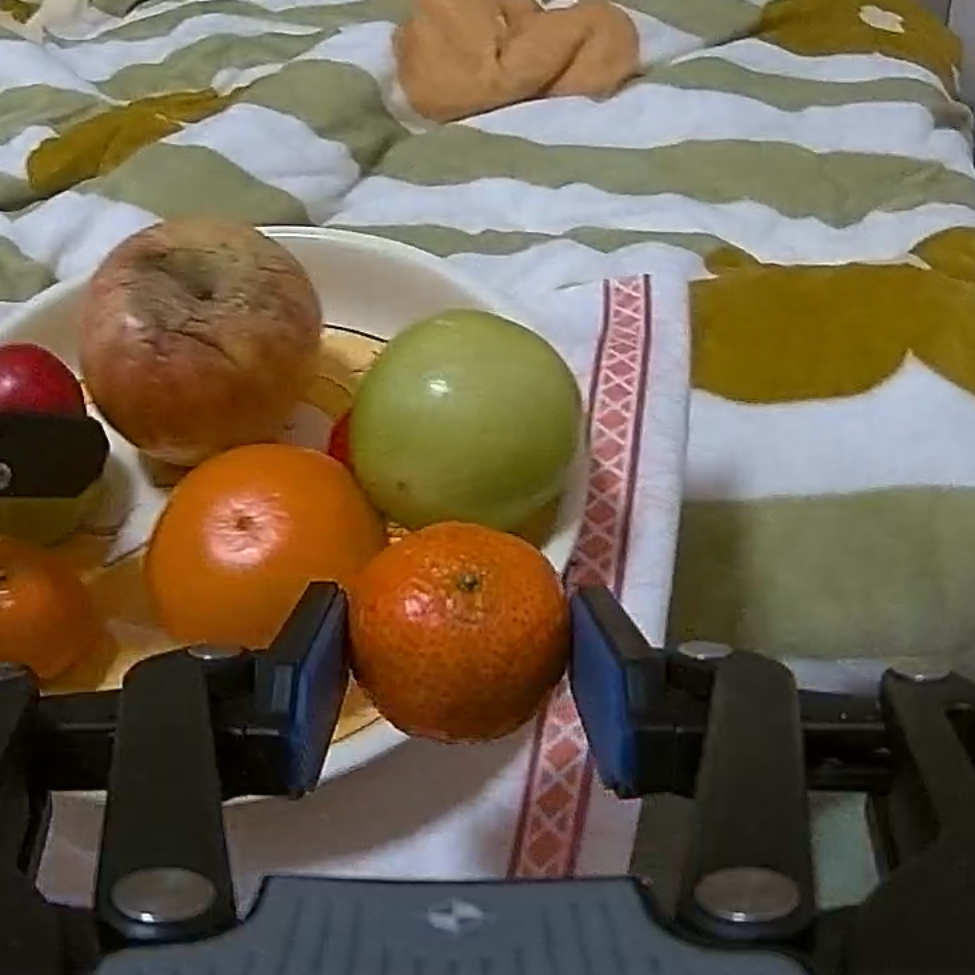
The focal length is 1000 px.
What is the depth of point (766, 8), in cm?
89.2
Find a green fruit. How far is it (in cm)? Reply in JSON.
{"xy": [466, 426], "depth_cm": 22.1}
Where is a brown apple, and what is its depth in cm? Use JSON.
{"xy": [199, 339], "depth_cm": 25.4}
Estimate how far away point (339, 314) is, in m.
0.328
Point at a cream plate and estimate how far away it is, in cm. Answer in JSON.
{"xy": [383, 274], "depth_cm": 31.9}
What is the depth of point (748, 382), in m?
0.453
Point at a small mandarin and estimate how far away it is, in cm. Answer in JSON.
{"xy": [26, 606], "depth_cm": 22.6}
